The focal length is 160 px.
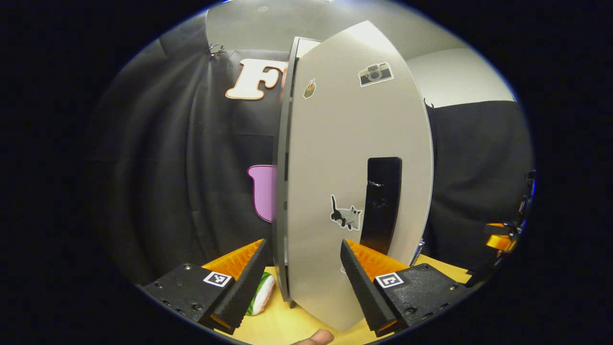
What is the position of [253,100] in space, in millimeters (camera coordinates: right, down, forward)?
(-233, -378, 570)

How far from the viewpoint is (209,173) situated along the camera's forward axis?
0.54m

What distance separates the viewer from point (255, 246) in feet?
0.43

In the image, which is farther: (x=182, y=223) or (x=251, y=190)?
(x=251, y=190)

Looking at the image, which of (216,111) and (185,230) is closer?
(185,230)

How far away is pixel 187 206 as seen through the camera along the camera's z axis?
443 mm

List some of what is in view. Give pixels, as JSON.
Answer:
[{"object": "wooden worktop", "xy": [282, 326]}]

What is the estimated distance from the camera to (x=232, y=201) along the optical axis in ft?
1.90

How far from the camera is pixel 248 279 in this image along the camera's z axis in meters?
0.08

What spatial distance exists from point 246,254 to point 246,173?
1.734 ft

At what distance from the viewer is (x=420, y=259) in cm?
54.6

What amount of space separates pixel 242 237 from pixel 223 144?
0.47 m

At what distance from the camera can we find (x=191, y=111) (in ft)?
1.48

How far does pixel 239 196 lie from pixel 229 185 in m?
0.07

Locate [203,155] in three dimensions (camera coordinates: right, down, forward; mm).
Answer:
(-420, -98, 519)

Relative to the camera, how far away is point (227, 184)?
569 mm

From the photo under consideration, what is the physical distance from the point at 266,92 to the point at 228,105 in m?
0.18

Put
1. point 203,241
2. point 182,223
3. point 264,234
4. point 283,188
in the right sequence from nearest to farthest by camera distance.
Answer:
point 283,188
point 182,223
point 203,241
point 264,234
